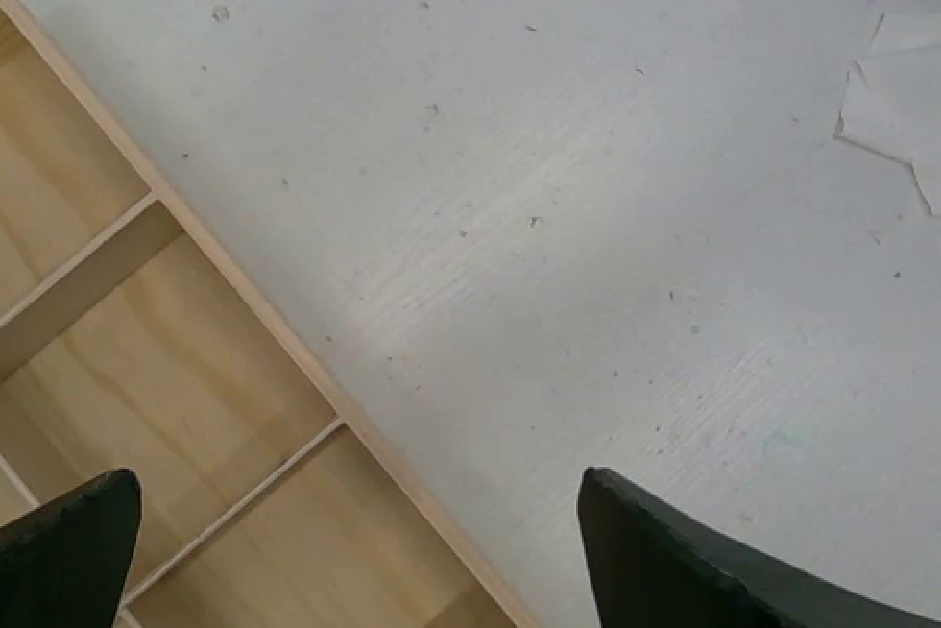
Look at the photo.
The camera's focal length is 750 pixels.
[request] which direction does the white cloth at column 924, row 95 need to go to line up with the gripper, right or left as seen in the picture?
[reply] Left.
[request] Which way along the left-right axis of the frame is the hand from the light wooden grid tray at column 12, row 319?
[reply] Right.
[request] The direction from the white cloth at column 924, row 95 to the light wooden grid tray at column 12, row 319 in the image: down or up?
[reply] Down.
